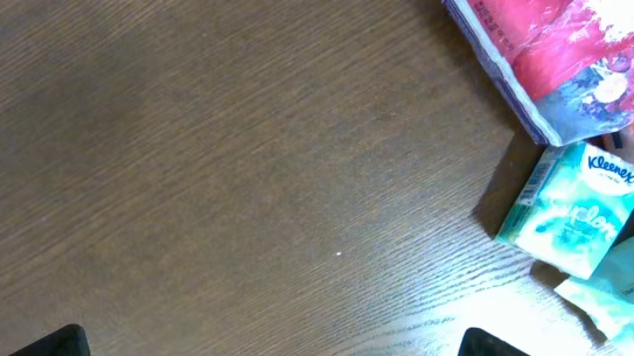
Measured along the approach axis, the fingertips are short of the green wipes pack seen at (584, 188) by 139 millimeters.
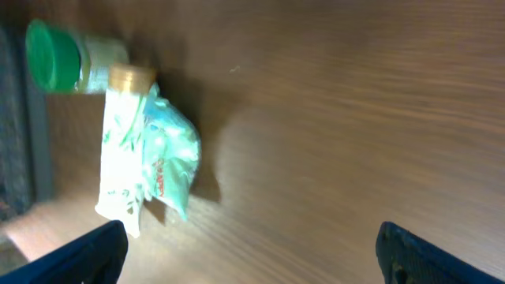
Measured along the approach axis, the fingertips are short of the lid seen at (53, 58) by 188 millimeters.
